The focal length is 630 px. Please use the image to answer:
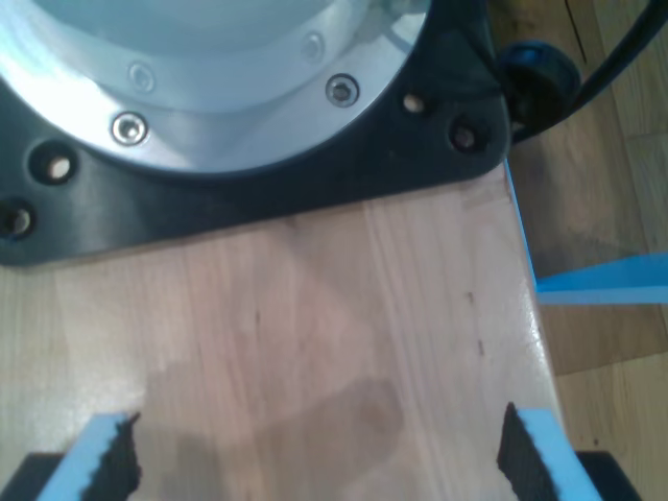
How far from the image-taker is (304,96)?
0.443ft

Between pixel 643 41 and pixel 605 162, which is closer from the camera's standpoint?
pixel 643 41

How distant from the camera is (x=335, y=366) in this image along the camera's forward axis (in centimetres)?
17.3

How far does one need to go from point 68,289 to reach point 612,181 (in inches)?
43.20

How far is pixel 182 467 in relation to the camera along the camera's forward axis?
0.168 meters

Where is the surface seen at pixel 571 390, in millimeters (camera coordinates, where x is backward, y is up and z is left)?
(-1072, -227, -395)

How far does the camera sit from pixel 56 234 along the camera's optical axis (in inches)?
6.39

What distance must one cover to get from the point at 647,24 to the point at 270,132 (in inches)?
7.15

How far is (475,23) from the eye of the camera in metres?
0.175

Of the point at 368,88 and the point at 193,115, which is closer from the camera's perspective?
the point at 193,115

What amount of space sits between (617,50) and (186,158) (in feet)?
0.707

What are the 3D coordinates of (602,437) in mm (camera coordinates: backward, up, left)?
(-1070, -304, -446)

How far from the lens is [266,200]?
0.157m

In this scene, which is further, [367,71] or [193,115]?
[367,71]

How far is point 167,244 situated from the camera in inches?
6.74

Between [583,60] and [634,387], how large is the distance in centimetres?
56.3

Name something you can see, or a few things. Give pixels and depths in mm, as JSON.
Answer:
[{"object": "wooden counter", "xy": [334, 334], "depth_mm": 174}]

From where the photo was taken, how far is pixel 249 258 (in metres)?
0.173
